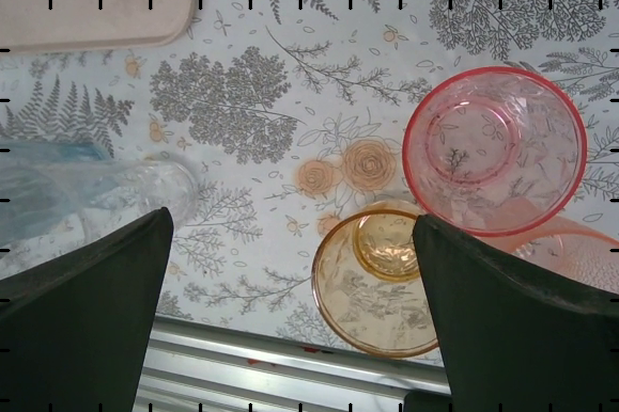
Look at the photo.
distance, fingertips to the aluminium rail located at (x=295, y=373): 0.25 m
